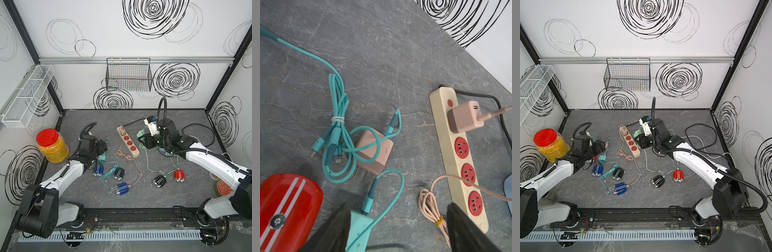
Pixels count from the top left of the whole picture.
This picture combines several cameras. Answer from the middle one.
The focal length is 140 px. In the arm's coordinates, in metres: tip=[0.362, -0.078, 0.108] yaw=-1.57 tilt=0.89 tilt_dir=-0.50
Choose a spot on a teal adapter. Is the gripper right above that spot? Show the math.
Teal adapter: at (360, 225)
Where the gripper would land: (358, 190)
Gap right in the picture ≈ -0.003 m
Gap up in the picture ≈ -0.030 m
Picture right, in the arm's axes = (cos(yaw), sin(yaw)) = (cos(-1.57), sin(-1.57)) = (0.001, -1.000)
Picture up, in the arm's axes = (-sin(yaw), cos(yaw)) = (1.000, 0.001)
Move = gap right * picture right + gap up * picture up = -0.003 * (0.001, -1.000) + (-0.030) * (1.000, 0.001) = (-0.030, 0.003) m
Target = tip + move = (0.362, -0.078) + (-0.030, 0.003) = (0.332, -0.075) m
Length of the move = sqrt((-0.030)^2 + 0.003^2) = 0.030 m
Lined up (within 0.02 m)? 0.030 >= 0.02, so no
